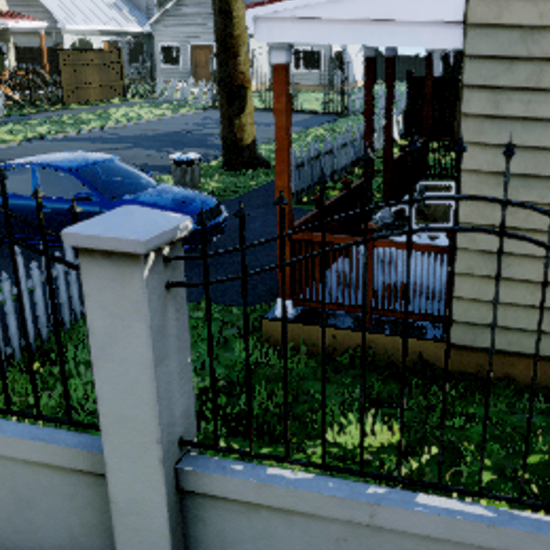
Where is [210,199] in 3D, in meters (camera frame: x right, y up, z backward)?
(-0.93, 1.21, -11.22)

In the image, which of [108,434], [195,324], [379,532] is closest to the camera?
[379,532]

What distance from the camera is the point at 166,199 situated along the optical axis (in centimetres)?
1086

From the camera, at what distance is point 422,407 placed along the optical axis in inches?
237

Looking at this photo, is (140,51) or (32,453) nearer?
(32,453)

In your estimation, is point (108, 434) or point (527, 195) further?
point (527, 195)

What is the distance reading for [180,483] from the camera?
3.81 m

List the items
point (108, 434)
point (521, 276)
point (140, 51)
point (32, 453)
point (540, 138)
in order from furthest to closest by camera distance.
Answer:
point (140, 51), point (521, 276), point (540, 138), point (32, 453), point (108, 434)

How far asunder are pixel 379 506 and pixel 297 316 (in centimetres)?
408

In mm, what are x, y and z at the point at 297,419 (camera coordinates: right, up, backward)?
(243, -1287, -6074)

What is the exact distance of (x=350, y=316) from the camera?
731 cm

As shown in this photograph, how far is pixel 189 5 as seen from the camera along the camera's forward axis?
39.8 m

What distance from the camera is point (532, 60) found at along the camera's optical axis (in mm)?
5473

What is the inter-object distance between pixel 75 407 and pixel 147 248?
3689 millimetres

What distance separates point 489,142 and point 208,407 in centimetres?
351

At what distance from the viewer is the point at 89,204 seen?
1073 cm

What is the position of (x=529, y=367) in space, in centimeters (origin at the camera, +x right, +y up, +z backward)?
(253, -91, -633)

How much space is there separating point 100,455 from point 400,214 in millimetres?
8363

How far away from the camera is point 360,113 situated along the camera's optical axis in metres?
32.5

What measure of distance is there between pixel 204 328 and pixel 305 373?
5.65ft

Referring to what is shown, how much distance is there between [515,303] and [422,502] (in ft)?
11.1

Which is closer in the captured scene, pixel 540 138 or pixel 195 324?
pixel 540 138

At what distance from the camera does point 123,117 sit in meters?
29.6
